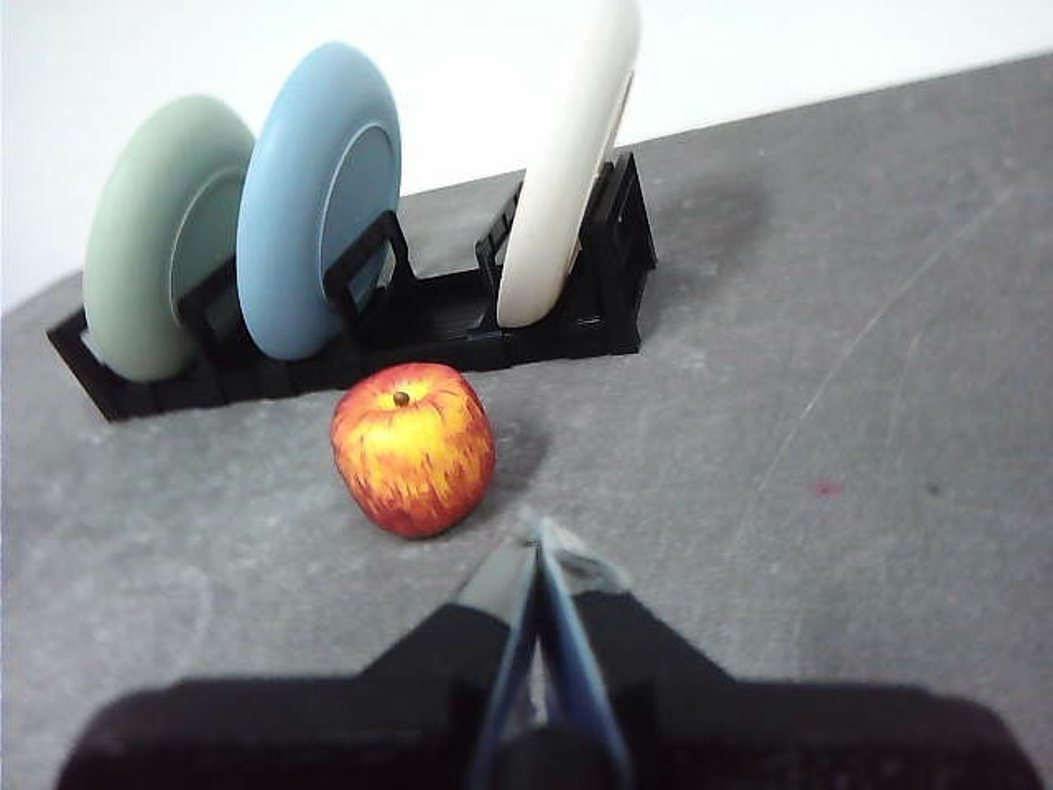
Of the two, the green plate at (155,229) and the cream plate at (568,167), the one nearest the camera is the cream plate.
The blue plate at (313,196) lies at roughly 401 mm from the camera.
The estimated length of the green plate at (155,229) is 182 mm.
The true width of the apple at (410,448) is 67 mm.
Looking through the camera, the apple at (410,448) is about 305 mm away.
